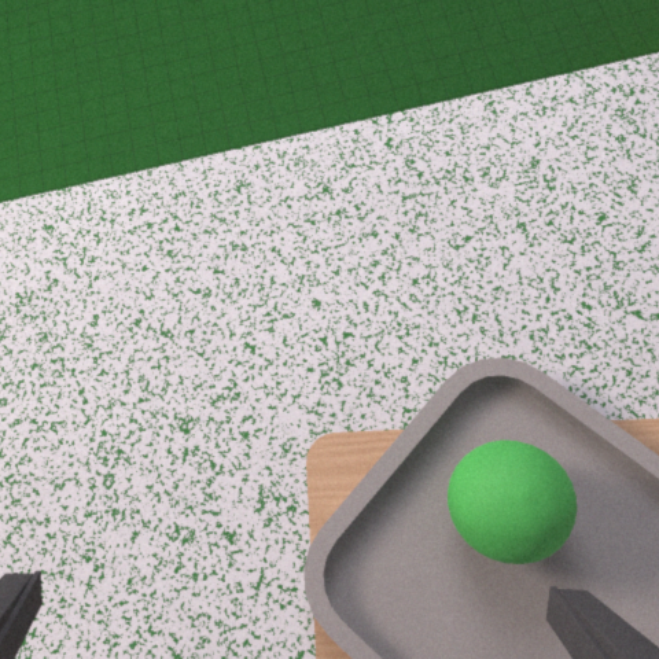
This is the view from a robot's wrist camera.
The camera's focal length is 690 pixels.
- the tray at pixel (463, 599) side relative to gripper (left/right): right
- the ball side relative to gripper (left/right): right
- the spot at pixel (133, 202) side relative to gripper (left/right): left
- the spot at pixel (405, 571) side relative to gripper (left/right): right
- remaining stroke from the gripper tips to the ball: 2.7 in
